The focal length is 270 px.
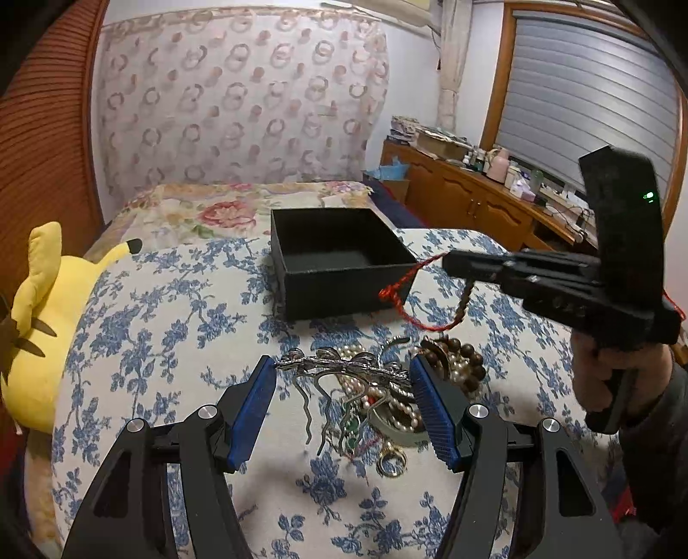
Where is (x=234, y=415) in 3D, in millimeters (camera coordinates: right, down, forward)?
(-36, 40, 75)

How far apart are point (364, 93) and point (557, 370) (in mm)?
2263

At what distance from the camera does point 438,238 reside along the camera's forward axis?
429mm

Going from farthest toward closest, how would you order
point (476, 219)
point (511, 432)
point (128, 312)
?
point (476, 219) > point (128, 312) > point (511, 432)

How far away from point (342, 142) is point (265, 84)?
0.81 m

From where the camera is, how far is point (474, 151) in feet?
5.30

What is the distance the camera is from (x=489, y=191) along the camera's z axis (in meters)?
1.31

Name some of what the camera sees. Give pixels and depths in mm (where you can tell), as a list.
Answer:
- gold ring [391, 462]
- yellow plush toy [47, 323]
- wooden dresser [473, 194]: 1408 mm
- blue-flowered bedspread [172, 323]: 216 mm
- silver hair comb [344, 371]: 127 mm
- wooden bead bracelet [460, 361]

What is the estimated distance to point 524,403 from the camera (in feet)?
0.65

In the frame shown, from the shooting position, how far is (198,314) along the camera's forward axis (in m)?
0.23

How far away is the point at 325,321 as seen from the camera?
0.25m

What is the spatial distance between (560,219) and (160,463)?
1.74m

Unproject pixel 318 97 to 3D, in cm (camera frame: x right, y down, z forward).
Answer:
(-19.7, -151.4, 164.5)

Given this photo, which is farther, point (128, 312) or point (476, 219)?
point (476, 219)

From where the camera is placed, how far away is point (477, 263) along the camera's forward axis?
0.16 metres

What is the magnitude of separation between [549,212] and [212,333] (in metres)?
1.75

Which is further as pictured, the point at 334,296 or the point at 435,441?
the point at 334,296

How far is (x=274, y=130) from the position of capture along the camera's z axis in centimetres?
170.9
